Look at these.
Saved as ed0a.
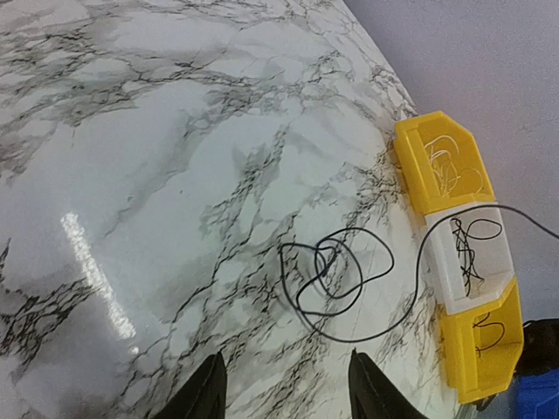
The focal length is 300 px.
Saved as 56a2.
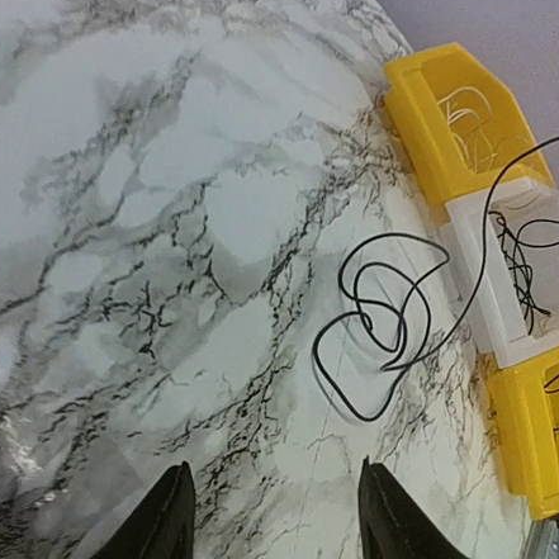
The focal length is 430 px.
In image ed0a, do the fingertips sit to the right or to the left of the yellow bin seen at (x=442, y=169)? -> Left
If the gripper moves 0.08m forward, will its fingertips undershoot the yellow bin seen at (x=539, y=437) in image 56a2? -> Yes
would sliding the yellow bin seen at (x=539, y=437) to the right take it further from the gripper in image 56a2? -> Yes
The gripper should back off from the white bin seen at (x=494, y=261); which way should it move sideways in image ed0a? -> Left
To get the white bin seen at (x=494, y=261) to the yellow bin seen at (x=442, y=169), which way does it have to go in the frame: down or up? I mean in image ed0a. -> Up
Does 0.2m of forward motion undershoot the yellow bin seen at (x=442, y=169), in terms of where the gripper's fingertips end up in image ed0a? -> Yes
